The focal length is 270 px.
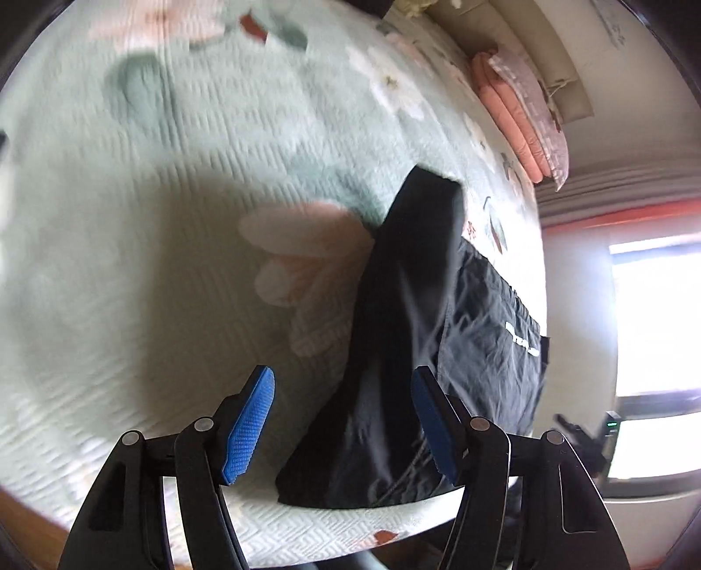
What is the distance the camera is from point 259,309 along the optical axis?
0.634ft

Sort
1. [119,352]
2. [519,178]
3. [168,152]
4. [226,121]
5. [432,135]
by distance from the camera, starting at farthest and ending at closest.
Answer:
1. [519,178]
2. [432,135]
3. [226,121]
4. [168,152]
5. [119,352]

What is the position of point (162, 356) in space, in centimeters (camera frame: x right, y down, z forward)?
(-12.1, 3.9, 14.4)

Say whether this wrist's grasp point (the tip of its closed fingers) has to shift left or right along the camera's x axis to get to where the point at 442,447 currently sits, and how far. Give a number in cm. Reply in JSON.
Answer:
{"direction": "right", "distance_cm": 3.0}

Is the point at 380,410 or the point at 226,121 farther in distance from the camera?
the point at 226,121

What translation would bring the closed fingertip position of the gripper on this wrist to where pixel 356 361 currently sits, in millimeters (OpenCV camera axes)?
(6, 2, 20)

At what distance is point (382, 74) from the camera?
0.349 m

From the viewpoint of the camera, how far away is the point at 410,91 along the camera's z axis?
39.6 cm

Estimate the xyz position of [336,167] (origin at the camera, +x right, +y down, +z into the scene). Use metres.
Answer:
(-0.010, -0.133, 0.256)

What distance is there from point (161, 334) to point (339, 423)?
0.417 ft

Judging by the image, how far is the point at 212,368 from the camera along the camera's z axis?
0.166 metres

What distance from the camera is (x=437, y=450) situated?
0.074 m

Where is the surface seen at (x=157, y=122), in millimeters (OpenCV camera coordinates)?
(-153, -142, 143)

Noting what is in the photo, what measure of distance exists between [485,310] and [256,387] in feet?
0.721

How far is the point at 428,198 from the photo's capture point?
0.167m

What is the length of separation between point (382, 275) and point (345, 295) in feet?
0.277

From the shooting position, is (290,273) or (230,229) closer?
(230,229)

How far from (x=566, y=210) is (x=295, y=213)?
1877 mm

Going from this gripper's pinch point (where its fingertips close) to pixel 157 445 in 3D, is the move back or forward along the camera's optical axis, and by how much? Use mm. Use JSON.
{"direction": "back", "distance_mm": 71}

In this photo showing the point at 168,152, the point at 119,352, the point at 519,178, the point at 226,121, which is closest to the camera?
the point at 119,352

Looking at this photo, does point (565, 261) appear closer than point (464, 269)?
No

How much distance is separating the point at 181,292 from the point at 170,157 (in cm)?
10.6

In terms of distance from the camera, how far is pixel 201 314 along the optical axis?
165 mm

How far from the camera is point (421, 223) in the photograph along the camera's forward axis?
16.4 centimetres

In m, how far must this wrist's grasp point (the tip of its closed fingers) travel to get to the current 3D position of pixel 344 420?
0.036

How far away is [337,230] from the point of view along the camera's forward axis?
24.4 centimetres

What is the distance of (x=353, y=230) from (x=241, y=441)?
218 mm
